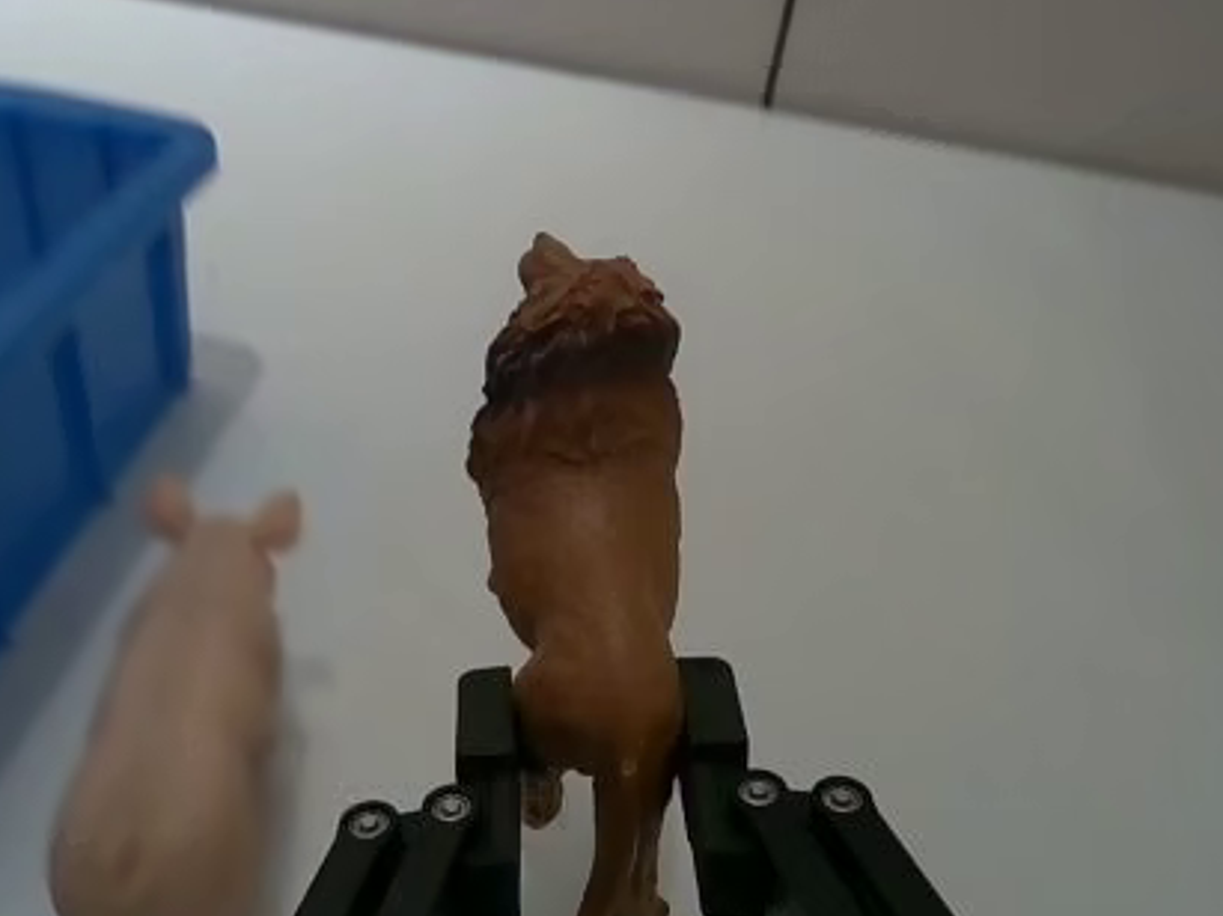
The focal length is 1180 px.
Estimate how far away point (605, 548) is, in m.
0.162
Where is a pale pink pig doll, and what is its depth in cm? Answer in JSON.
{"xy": [156, 840], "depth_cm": 16.8}
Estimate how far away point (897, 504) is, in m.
0.333
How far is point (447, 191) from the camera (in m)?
0.440
